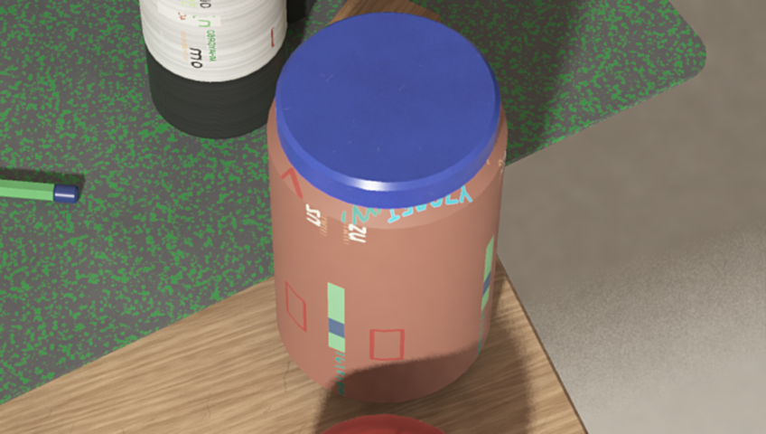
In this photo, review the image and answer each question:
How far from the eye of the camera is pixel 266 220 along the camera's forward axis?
3.139 ft

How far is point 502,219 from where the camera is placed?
201.1cm

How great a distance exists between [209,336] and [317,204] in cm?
14.1

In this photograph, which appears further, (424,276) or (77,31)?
(77,31)

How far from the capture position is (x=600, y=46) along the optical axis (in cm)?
101.1

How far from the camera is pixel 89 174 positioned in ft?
3.179

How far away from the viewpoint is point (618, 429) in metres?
1.893

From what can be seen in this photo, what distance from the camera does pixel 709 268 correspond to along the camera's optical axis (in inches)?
78.12

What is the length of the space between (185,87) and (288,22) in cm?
7.9

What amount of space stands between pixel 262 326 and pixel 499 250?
107.3 cm

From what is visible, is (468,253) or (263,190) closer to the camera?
(468,253)

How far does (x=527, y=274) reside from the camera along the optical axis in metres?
1.979

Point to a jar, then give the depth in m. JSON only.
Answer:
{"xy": [385, 204], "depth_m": 0.796}

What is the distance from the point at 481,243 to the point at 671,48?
0.210 meters

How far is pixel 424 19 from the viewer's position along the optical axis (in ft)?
2.722

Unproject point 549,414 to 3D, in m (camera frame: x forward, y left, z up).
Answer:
(0.909, -0.066, -0.078)

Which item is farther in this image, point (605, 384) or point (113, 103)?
point (605, 384)

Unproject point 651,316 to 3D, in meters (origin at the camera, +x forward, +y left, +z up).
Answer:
(1.956, -0.228, -0.085)
